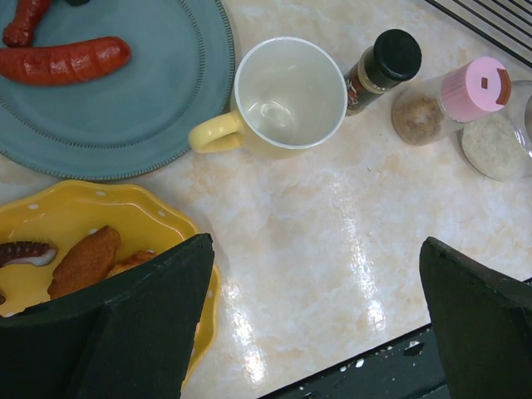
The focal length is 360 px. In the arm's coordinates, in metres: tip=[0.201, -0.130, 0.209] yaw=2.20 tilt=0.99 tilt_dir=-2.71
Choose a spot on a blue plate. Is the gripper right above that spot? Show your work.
Blue plate: pixel (120, 117)
Where the gripper would land: (253, 239)
Offset right in the picture: about -0.116 m
Offset up in the picture: about 0.104 m
Picture right, in the arm's axes = (cos(yaw), sin(yaw)) = (cos(2.20), sin(2.20)) = (-0.589, 0.808)
Picture up, in the arm's axes = (-sin(yaw), cos(yaw)) = (-0.808, -0.589)
Move = offset right * picture right + offset up * picture up = -0.116 * (-0.589, 0.808) + 0.104 * (-0.808, -0.589) = (-0.016, -0.155) m
Goal = tip + move = (0.201, -0.130) + (-0.016, -0.155) = (0.185, -0.285) m
Length of the move = sqrt((-0.016)^2 + (-0.155)^2) = 0.156 m
Lined up (within 0.02 m)? 0.156 >= 0.02, so no
